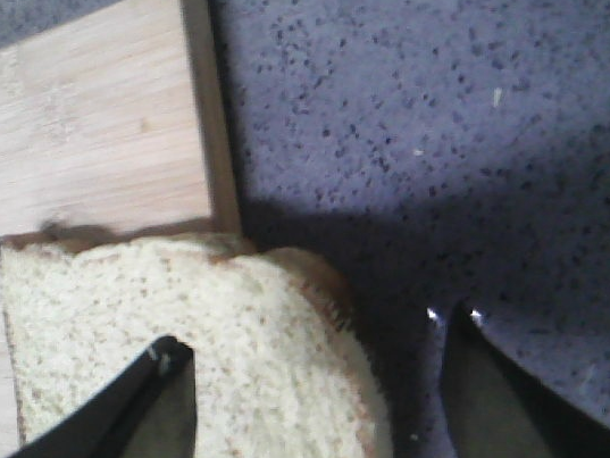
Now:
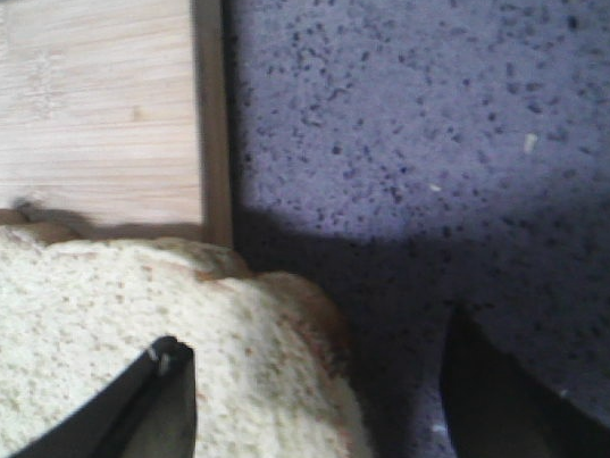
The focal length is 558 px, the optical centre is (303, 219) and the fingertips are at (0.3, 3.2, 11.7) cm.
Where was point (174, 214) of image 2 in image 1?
[185, 211]
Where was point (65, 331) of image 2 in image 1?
[98, 332]
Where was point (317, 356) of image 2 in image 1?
[323, 314]
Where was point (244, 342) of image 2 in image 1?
[258, 313]
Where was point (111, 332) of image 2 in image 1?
[140, 325]
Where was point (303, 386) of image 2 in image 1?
[314, 344]
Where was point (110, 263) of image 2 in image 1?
[132, 261]
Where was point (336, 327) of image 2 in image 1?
[339, 287]
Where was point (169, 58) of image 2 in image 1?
[168, 70]
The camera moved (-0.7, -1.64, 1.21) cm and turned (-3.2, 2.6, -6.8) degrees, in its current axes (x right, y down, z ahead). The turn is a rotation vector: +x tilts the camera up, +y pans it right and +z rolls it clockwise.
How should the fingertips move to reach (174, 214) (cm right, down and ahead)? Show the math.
In image 1: (185, 211)
Lens distortion: small
Without the rotation = (185, 211) rotated by (3.2, -2.6, 6.8) degrees = (162, 164)
Disparity in y = 164 - 214 = -50 px
Pixels from centre = 164 - 219 = -55 px
Depth = (focal length * move down - pixels from centre * move ahead) / disparity = (558 * (-1.64) - (-55) * 1.21) / (-50) = (-915.12 - (-66.55)) / (-50) = -848.57 / (-50) = 17.0 cm
Right of the camera = (x - centre x) * depth / focal length = (174 - 303) * 17.0 / 558 = -3.9 cm
Down from the camera = (y - centre y) * depth / focal length = (214 - 219) * 17.0 / 558 = -0.2 cm
From the fingertips = (right, down, depth) - fingertips = (-3.9, -0.2, 17.0) - (0.3, 3.2, 11.7) = (-4.2, -3.4, 5.3) cm
If I closed now, would that point be between the fingertips? no
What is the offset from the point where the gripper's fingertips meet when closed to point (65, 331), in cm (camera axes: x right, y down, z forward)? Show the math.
In image 1: (98, 332)
Lens distortion: small
Without the rotation = (98, 332) rotated by (3.2, -2.6, 6.8) degrees = (60, 275)
Disparity in y = 275 - 331 = -56 px
Pixels from centre = 275 - 219 = 56 px
Depth = (focal length * move down - pixels from centre * move ahead) / disparity = (558 * (-1.64) - 56 * 1.21) / (-56) = (-915.12 - 67.76) / (-56) = -982.88 / (-56) = 17.6 cm
Right of the camera = (x - centre x) * depth / focal length = (65 - 303) * 17.6 / 558 = -7.5 cm
Down from the camera = (y - centre y) * depth / focal length = (331 - 219) * 17.6 / 558 = 3.5 cm
From the fingertips = (right, down, depth) - fingertips = (-7.5, 3.5, 17.6) - (0.3, 3.2, 11.7) = (-7.8, 0.3, 5.9) cm
If I closed now, would that point be between the fingertips? no
